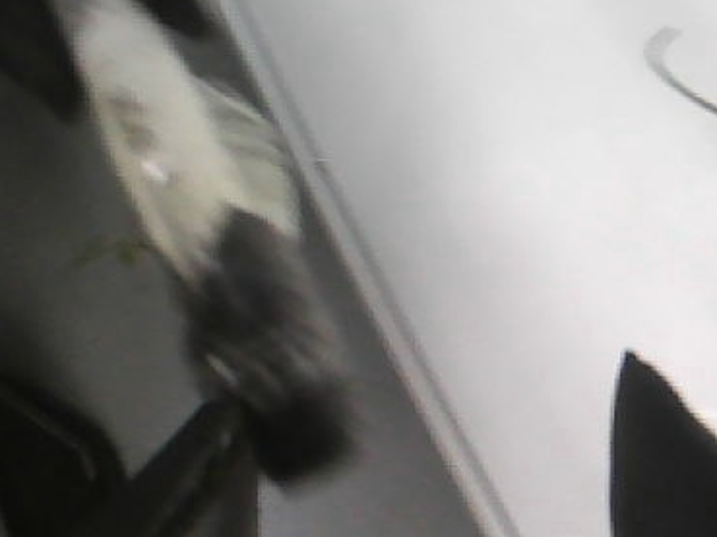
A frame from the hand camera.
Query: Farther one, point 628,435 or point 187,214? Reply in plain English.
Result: Out of point 628,435 and point 187,214, the one further from the camera is point 187,214.
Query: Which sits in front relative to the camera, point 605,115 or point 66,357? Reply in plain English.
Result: From the camera's viewpoint, the closer of point 605,115 and point 66,357 is point 605,115.
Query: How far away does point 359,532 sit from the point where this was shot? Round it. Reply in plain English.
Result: The estimated depth of point 359,532 from the camera is 106 centimetres.
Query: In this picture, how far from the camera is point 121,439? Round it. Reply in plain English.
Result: Point 121,439 appears at a camera distance of 109 centimetres.
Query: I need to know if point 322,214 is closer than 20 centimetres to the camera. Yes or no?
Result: No.
